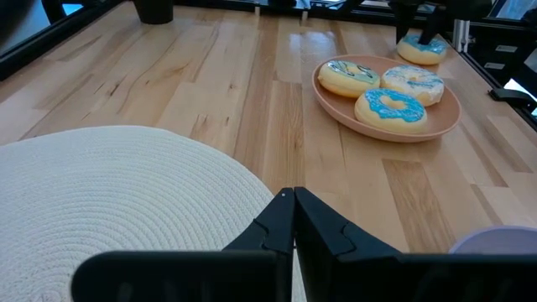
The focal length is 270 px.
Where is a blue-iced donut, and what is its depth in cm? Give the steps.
Location: (388, 109)
Opposite edges: (357, 100), (425, 120)
Size in pixels = sqrt((425 - 357)^2 + (120 - 100)^2) = 71 px
True size: about 7.8 cm
Distance = focal length * true size / size in pixels = 270 * 7.8 / 71 = 29.7 cm
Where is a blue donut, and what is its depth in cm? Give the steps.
Location: (413, 113)
Opposite edges: (366, 101), (424, 109)
Size in pixels = sqrt((424 - 366)^2 + (109 - 101)^2) = 59 px
True size: about 6.7 cm
Distance = focal length * true size / size in pixels = 270 * 6.7 / 59 = 30.7 cm
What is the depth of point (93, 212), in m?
0.227
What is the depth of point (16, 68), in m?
0.375
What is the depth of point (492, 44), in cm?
59.8
